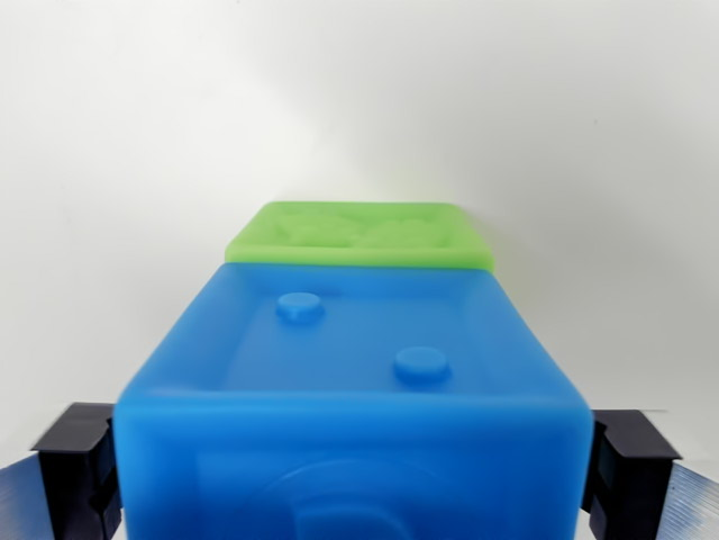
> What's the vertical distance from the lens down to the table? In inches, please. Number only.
6.3
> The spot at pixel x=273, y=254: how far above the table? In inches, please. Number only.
2.0
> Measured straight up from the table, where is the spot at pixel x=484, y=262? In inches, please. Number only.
1.9
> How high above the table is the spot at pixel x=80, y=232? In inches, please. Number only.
0.0
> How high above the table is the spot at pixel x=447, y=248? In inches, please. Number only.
1.8
